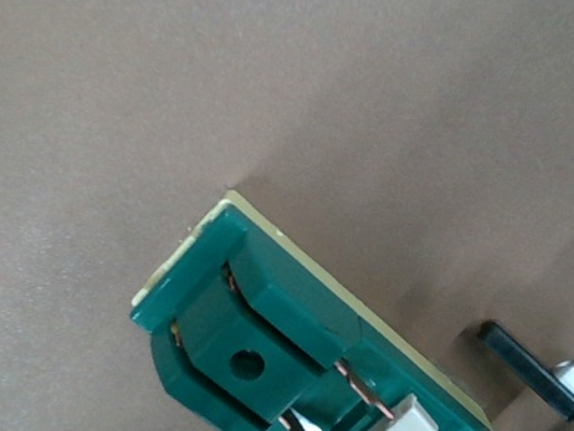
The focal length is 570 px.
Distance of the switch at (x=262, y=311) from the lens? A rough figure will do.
0.14 m
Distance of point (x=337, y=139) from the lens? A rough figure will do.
0.18 m
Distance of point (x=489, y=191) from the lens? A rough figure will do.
0.18 m
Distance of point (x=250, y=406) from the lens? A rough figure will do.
0.15 m
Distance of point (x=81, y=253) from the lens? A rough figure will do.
0.19 m
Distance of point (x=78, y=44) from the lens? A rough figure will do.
0.17 m
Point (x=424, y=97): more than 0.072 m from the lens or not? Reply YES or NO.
YES
